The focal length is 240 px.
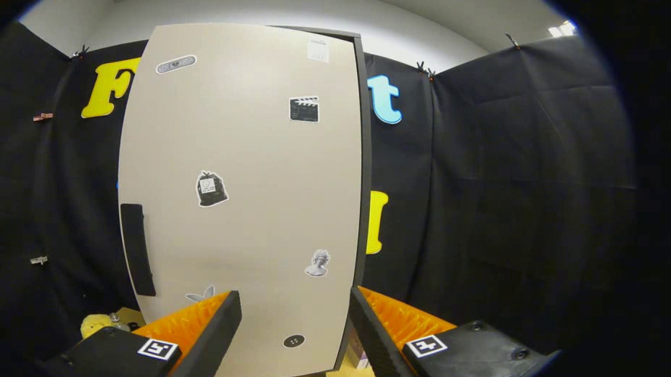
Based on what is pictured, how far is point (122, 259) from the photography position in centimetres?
54.3

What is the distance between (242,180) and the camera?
25.1cm

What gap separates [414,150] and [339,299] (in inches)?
29.25

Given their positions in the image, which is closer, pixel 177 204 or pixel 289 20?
pixel 177 204

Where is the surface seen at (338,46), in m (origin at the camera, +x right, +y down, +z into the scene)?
(0.015, -0.244, 0.299)

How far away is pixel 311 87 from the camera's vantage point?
0.925 feet

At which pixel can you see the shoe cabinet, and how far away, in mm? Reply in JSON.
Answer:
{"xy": [242, 198], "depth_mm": 252}

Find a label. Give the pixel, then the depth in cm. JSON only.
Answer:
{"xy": [318, 48], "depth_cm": 28.6}

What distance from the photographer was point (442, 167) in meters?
0.89

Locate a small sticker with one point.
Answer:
(206, 294)

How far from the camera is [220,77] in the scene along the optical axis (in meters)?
0.23

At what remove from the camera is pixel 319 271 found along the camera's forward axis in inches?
11.59

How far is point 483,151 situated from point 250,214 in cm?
81.2

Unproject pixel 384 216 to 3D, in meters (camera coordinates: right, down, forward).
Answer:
(0.179, 0.115, 0.849)

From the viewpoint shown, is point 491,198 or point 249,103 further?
point 491,198

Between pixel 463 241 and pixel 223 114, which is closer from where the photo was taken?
pixel 223 114

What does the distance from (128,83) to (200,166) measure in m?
0.80

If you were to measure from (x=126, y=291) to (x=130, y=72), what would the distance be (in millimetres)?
967

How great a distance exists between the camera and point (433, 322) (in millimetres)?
89

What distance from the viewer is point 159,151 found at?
20.8 centimetres
